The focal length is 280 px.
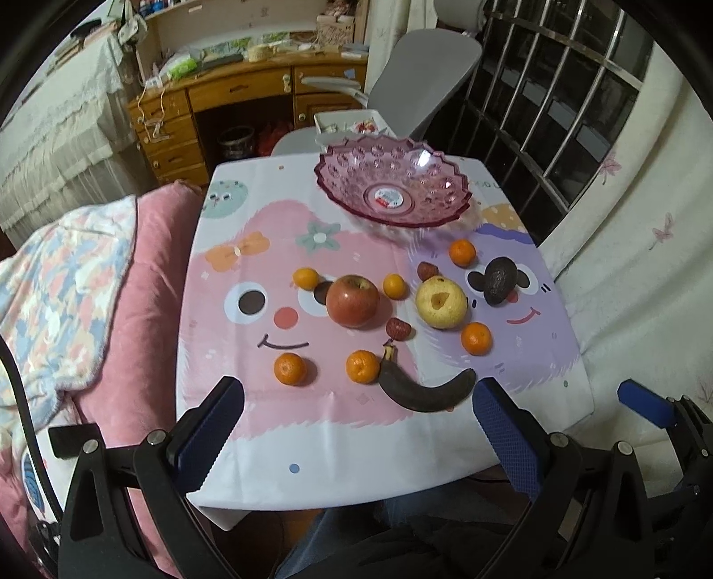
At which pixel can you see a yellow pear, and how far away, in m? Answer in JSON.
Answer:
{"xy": [442, 301], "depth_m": 0.347}

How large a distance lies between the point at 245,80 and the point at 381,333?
1.209m

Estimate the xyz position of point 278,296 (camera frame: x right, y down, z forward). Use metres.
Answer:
(-0.110, 0.010, 0.381)

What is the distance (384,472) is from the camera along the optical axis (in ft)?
0.903

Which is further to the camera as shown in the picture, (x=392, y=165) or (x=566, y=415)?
(x=392, y=165)

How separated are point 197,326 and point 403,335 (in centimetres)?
28.9

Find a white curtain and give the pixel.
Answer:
[633,222]

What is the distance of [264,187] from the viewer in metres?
0.495

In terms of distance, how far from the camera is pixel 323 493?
257 millimetres

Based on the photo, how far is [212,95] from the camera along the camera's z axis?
878 millimetres

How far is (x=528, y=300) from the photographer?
1.358ft

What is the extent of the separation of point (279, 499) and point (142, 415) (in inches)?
14.30

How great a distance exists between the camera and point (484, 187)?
1.842ft

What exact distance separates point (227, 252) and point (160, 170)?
1235 mm

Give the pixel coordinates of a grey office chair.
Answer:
(424,67)

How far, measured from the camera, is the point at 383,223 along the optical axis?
0.372 m

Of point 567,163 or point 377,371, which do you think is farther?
point 567,163

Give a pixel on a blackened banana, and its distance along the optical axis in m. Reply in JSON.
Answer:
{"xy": [424, 389], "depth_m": 0.312}

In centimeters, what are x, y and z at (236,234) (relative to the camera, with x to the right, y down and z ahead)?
(-20.4, -9.5, 43.2)

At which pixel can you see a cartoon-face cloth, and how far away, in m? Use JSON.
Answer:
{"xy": [338, 423], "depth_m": 0.303}

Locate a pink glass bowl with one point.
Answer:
(393, 189)

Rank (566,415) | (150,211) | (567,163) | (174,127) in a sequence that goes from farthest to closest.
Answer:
(174,127) → (150,211) → (567,163) → (566,415)

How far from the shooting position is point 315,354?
1.131 ft
